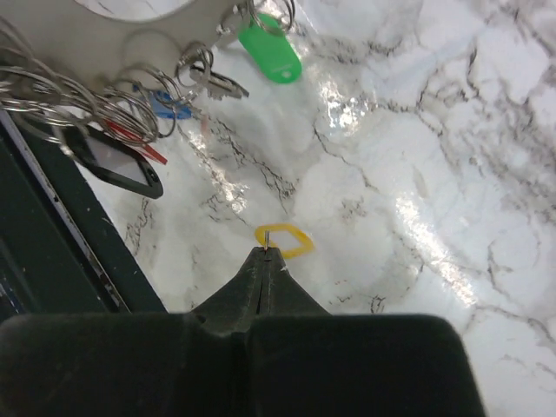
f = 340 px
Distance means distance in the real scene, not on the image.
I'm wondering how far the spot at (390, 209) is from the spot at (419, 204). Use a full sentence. As the crow flies, the spot at (419, 204) to the spot at (390, 209) is 17 mm.
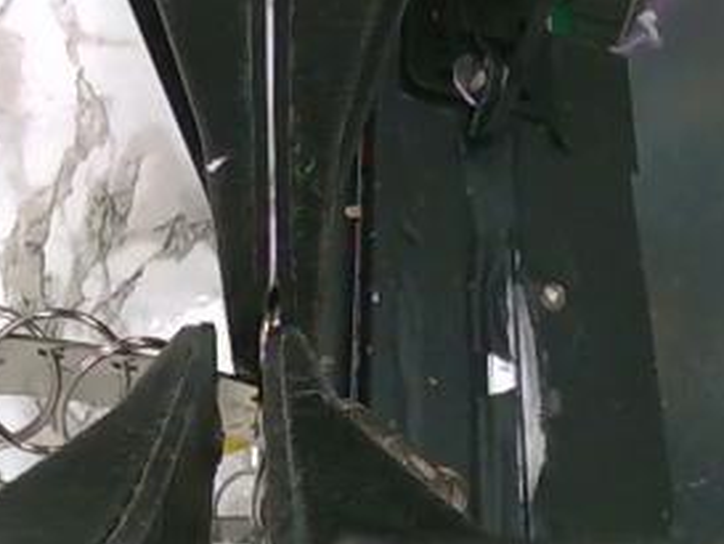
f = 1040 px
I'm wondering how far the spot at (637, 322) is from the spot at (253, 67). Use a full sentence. As the crow flies, the spot at (253, 67) to the spot at (637, 322) is 327 mm.
